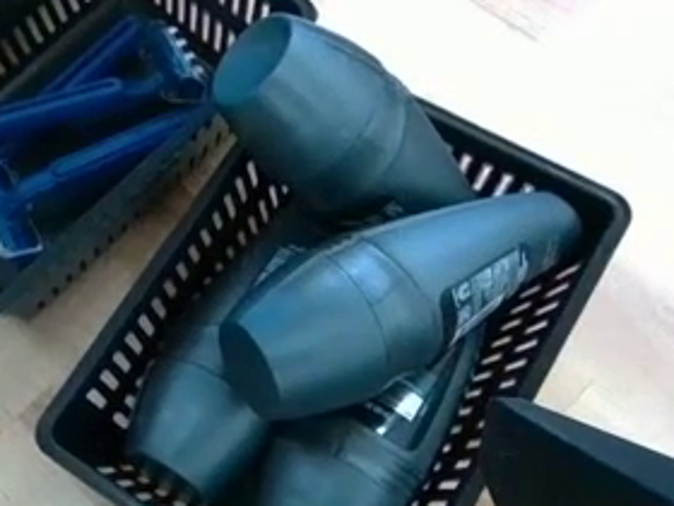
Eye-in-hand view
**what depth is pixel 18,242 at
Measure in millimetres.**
280 millimetres

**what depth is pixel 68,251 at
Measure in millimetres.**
242 millimetres

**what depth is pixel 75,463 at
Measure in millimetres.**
207 millimetres

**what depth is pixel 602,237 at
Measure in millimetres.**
248 millimetres

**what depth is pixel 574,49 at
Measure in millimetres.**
341 millimetres

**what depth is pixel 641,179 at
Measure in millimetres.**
320 millimetres

